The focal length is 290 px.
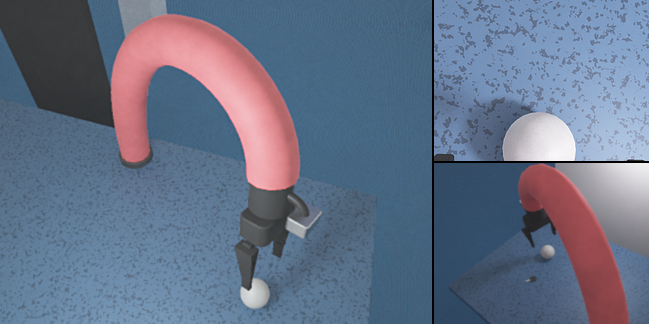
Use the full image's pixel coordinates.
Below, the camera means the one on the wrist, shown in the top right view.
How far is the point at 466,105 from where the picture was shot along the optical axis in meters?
0.246

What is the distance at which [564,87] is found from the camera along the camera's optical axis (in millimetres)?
265

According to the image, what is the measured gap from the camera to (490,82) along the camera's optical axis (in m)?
0.252

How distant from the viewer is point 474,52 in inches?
9.91

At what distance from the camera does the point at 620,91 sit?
27.6 cm

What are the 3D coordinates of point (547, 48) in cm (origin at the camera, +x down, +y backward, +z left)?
(-2.9, -26.5, -0.5)

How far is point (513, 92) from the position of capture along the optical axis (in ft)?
0.838

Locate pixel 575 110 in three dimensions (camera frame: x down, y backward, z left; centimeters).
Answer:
(2.8, -26.5, -3.1)

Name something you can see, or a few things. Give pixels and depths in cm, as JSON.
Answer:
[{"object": "ball", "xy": [538, 149], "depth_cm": 19.9}]

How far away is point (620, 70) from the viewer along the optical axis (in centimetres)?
27.8

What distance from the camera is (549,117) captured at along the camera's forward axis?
21.7 centimetres
